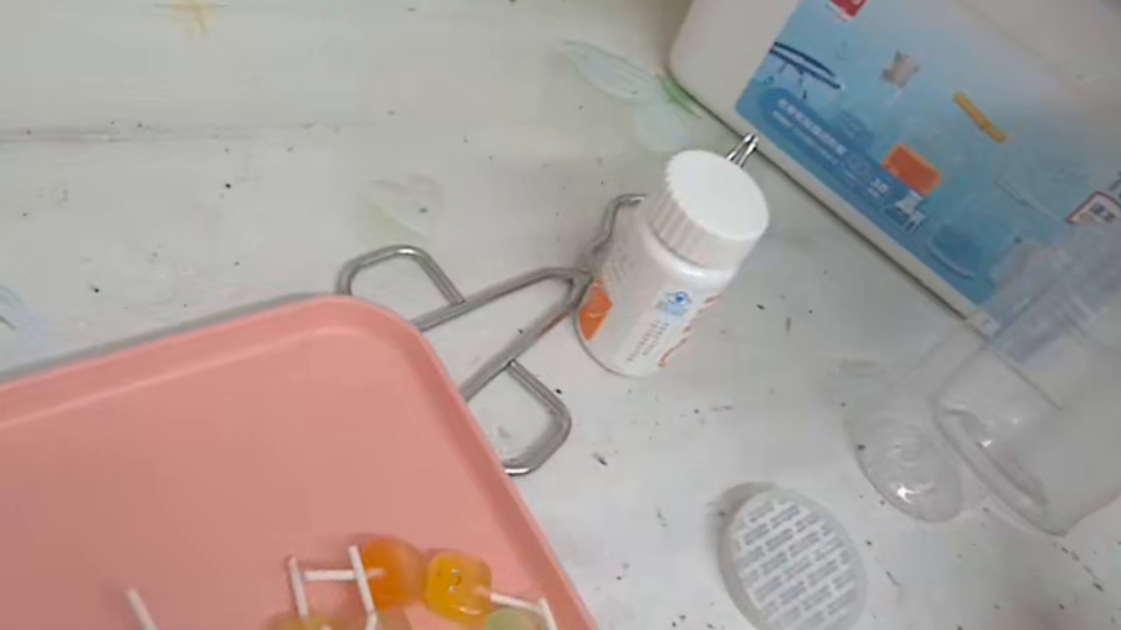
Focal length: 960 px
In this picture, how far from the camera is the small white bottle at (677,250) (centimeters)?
34.7 cm
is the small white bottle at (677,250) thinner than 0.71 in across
no
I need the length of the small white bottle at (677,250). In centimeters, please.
8.8 cm
